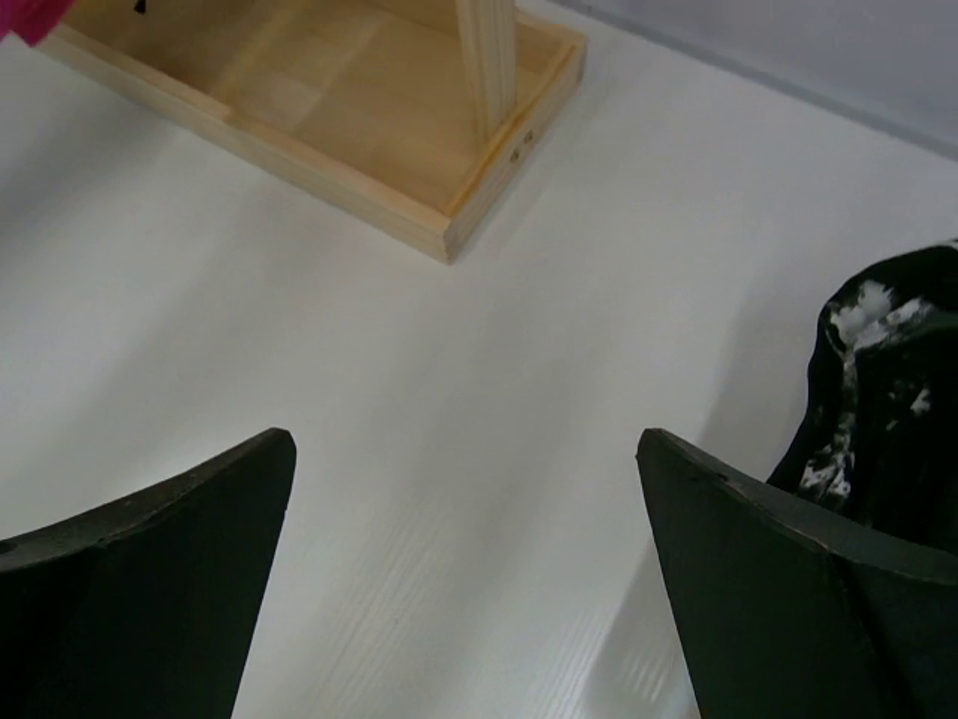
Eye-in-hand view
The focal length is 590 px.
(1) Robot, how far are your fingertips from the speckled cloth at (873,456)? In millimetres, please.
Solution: 253 millimeters
